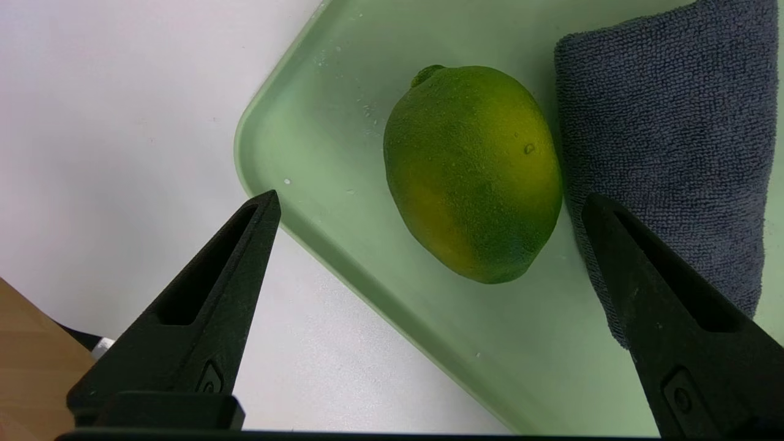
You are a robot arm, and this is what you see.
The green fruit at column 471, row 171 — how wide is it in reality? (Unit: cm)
5.7 centimetres
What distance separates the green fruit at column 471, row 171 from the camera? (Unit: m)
0.125 metres
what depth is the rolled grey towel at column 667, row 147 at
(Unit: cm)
13.3 centimetres
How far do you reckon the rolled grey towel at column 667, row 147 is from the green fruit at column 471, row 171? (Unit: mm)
69 millimetres
